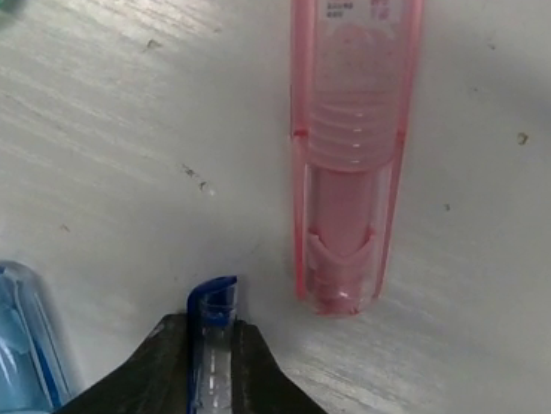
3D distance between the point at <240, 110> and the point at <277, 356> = 2.5 in
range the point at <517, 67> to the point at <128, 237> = 3.8 in
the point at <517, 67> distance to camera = 5.4 in
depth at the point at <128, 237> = 5.5 in
